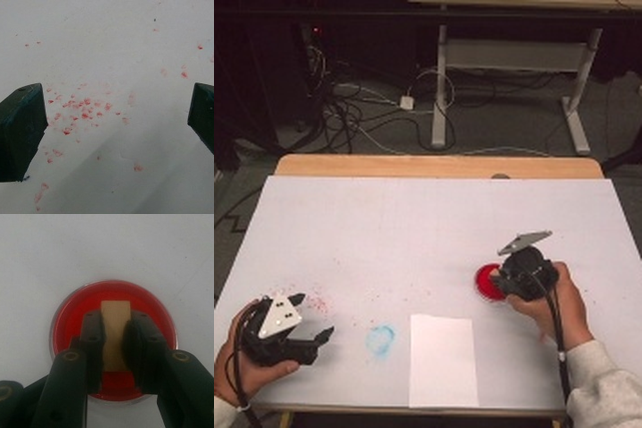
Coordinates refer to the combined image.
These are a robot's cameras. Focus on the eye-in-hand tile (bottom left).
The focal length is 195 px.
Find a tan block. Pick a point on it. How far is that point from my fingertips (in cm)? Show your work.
Where the fingertips would meet: pixel (113, 332), depth ≈ 11.2 cm
Tan block: pixel (115, 330), depth ≈ 9.4 cm
Forward = object depth - fingertip depth = 9.4 - 11.2 = -1.8 cm
Right of the fingertips ≈ -0.1 cm
Down from the fingertips ≈ -0.2 cm
Total distance = sqrt(forward^2 + right^2 + down^2) = sqrt((-1.8)^2 + (-0.1)^2 + (-0.2)^2) = 1.8 cm
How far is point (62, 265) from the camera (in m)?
0.150
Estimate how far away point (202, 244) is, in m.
0.163
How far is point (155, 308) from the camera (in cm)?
12.6
